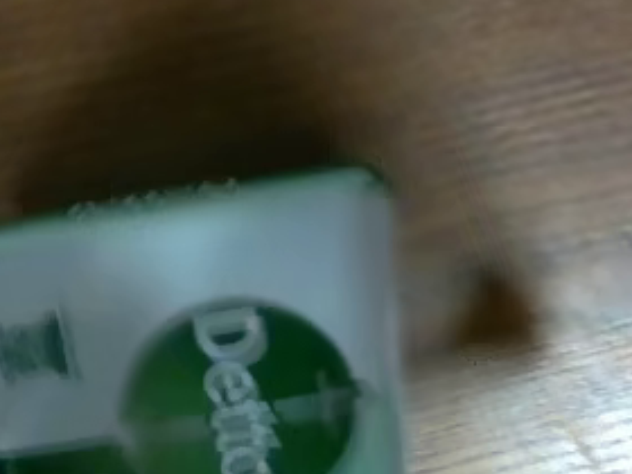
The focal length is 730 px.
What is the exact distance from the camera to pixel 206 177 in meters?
0.109

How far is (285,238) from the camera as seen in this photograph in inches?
3.33

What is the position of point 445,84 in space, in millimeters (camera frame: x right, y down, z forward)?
(19, -23, 110)

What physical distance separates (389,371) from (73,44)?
6.3 cm

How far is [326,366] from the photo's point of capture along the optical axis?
8.8 cm

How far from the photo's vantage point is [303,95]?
0.355 feet

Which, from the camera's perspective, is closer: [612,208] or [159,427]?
[159,427]

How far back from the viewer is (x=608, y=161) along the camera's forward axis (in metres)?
0.115

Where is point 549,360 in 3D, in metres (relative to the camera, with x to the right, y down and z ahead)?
(0.038, 0.020, 0.120)

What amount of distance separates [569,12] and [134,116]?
0.066 meters

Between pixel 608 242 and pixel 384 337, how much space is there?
48mm

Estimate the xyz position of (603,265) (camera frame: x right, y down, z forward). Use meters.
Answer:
(0.046, 0.005, 0.118)

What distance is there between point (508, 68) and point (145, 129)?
0.055m

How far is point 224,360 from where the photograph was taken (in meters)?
0.086

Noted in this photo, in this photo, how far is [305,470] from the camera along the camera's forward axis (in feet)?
0.293

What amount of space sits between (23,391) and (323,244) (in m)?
0.039

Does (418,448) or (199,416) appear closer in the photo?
(199,416)

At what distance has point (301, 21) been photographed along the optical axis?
10.6 cm

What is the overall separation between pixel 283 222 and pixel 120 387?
0.090ft

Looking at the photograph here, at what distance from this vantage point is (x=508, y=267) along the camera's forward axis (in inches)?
4.58
